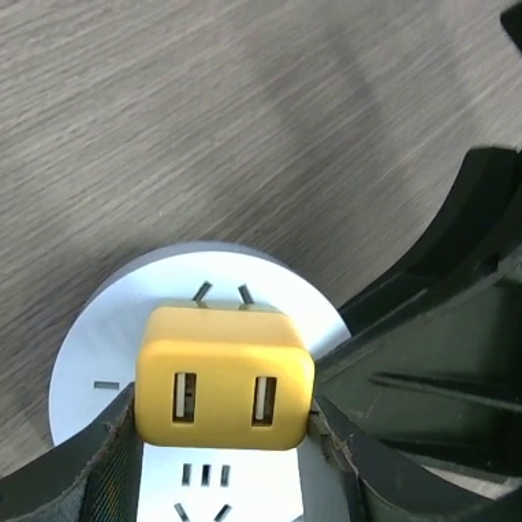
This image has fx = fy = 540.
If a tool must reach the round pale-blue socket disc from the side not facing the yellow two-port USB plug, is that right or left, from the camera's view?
left
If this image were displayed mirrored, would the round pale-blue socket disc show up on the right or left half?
right
